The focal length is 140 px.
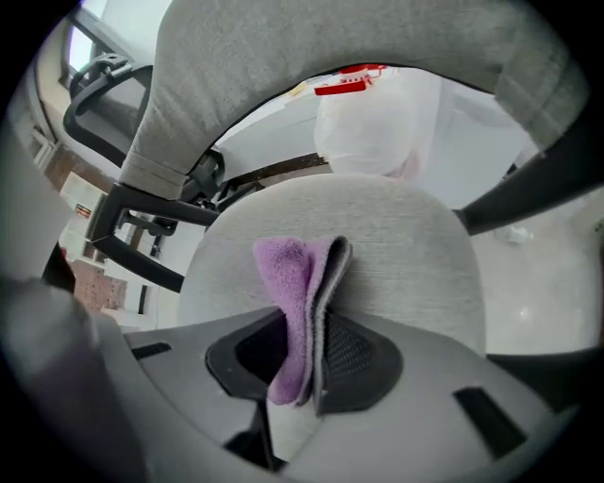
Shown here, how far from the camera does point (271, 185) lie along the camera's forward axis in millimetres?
927

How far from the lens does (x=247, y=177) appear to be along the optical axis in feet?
3.273

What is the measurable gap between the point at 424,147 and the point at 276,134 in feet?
2.218

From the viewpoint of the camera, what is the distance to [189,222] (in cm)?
24.7

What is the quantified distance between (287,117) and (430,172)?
64.8cm

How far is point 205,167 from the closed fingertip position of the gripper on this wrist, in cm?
71.1

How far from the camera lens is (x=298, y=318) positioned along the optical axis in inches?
3.42

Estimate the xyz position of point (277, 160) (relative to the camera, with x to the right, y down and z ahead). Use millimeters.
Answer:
(-174, -485, 811)

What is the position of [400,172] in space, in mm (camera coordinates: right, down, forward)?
(287, -202, 362)

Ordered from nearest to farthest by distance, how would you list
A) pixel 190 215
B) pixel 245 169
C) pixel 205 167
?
pixel 190 215
pixel 205 167
pixel 245 169

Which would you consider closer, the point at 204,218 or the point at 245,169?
the point at 204,218

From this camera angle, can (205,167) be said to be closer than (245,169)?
Yes

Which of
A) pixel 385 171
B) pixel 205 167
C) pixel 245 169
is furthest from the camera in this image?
pixel 245 169

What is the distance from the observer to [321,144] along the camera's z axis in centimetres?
31.8

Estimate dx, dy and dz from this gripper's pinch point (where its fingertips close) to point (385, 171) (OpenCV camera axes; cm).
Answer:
(22.1, -23.5, 22.7)

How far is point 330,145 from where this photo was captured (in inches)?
11.93

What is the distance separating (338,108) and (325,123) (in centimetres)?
4.8

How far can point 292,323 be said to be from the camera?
87 millimetres

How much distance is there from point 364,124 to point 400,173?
7.99 inches

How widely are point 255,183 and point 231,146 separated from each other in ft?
0.939

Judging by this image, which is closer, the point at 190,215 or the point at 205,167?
the point at 190,215

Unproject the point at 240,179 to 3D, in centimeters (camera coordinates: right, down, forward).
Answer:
(-52.6, -47.3, 103.0)

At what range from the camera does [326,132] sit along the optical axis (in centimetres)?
28.7

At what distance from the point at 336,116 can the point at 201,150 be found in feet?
0.930

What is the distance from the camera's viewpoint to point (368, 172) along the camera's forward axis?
33.7 centimetres

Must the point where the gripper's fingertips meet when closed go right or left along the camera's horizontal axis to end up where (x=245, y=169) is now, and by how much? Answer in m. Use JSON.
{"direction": "left", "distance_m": 0.418}
